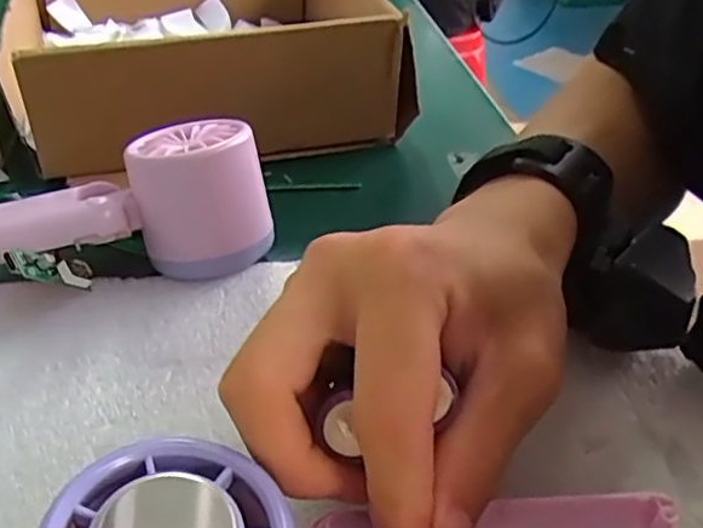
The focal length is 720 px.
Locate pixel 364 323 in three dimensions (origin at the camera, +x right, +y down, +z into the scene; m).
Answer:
(0.003, 0.014, 0.172)

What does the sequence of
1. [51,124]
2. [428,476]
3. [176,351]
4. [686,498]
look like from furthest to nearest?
[51,124]
[176,351]
[686,498]
[428,476]

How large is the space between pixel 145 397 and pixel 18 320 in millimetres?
71

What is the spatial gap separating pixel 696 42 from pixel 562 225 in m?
0.091

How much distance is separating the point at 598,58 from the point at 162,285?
24.8 centimetres

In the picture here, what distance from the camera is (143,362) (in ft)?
0.865

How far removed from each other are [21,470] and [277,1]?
0.439 meters

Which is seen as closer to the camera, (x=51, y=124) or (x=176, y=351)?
(x=176, y=351)

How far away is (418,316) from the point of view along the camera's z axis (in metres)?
0.171

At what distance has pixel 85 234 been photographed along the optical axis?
281 mm

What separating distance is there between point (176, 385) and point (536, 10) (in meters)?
2.655

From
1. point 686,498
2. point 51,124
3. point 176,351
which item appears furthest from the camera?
point 51,124

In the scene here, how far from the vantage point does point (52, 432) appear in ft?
0.765

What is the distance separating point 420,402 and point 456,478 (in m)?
0.022

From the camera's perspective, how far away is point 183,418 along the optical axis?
244mm

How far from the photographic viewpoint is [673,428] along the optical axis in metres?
0.251

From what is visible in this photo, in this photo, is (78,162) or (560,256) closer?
(560,256)

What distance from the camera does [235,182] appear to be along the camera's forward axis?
0.289 meters

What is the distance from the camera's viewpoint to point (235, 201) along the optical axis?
292mm

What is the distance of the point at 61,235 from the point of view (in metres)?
0.279

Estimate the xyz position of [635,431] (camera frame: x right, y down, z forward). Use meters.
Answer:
(0.096, 0.057, 0.250)

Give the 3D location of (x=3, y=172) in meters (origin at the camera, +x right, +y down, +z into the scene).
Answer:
(-0.188, -0.049, 0.374)

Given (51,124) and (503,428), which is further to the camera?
(51,124)
